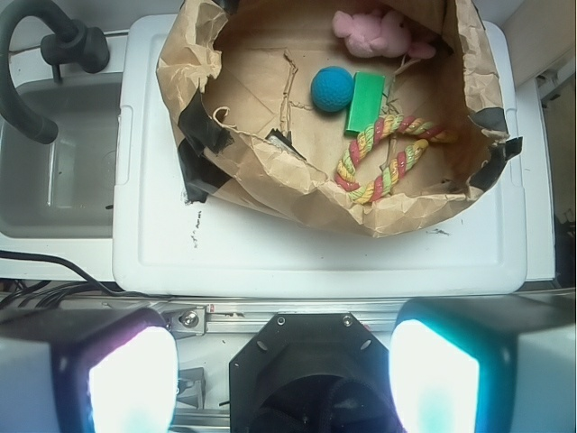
Is the 0.017 m opening of the gripper too small for the green block at (363,110)? yep
Would you say the blue ball at (334,85) is wider than 0.08 m? nope
